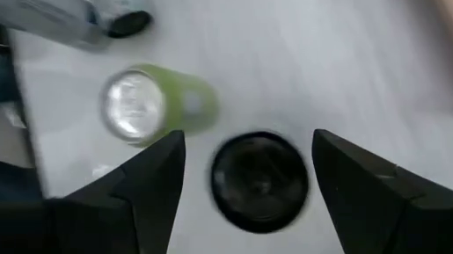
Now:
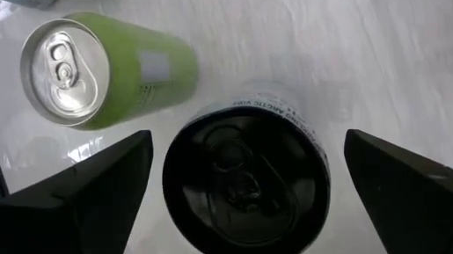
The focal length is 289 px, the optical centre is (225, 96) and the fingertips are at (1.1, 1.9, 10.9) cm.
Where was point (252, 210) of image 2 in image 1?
[263, 196]
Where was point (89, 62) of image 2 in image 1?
[149, 100]
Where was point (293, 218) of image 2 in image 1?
[286, 204]
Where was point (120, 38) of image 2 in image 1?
[170, 83]
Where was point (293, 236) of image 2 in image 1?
[283, 217]
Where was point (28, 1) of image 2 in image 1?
[86, 47]
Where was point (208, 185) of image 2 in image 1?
[238, 181]
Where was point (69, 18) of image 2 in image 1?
[138, 69]
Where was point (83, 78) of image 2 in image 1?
[143, 110]
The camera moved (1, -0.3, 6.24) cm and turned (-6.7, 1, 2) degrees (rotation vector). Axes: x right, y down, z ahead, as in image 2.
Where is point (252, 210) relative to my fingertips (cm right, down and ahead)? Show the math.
Match in image 1: (263, 196)
Lens distortion: small
Corrected for the turn = (263, 196) rotated by (6.7, -1, -2) degrees = (260, 158)
Shift in y = 158 - 210 = -52 px
Pixels from centre = 158 - 96 = 62 px
Depth = (focal length * move down - pixels from centre * move ahead) / shift = (289 * (-0.3) - 62 * 6.24) / (-52) = (-86.7 - 386.88) / (-52) = -473.58 / (-52) = 9.1 cm
Right of the camera = (x - centre x) * depth / focal length = (252 - 225) * 9.1 / 289 = 0.9 cm
Down from the camera = (y - centre y) * depth / focal length = (210 - 96) * 9.1 / 289 = 3.6 cm
From the fingertips = (right, down, depth) - fingertips = (0.9, 3.6, 9.1) - (1.1, 1.9, 10.9) = (-0.2, 1.7, -1.8) cm
Would the fingertips close on that exact spot? maybe
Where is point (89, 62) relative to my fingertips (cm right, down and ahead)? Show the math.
Match in image 1: (149, 100)
Lens distortion: small
Corrected for the turn = (149, 100) rotated by (6.7, -1, -2) degrees = (143, 69)
Shift in x = 143 - 89 = 54 px
Pixels from centre = 143 - 225 = -82 px
Depth = (focal length * move right - pixels from centre * move ahead) / shift = (289 * 1 - (-82) * 6.24) / 54 = (289 - (-511.68)) / 54 = 800.68 / 54 = 14.8 cm
Right of the camera = (x - centre x) * depth / focal length = (89 - 225) * 14.8 / 289 = -7.0 cm
Down from the camera = (y - centre y) * depth / focal length = (62 - 96) * 14.8 / 289 = -1.7 cm
From the fingertips = (right, down, depth) - fingertips = (-7.0, -1.7, 14.8) - (1.1, 1.9, 10.9) = (-8.1, -3.6, 3.9) cm
Would the fingertips close on that exact spot? no
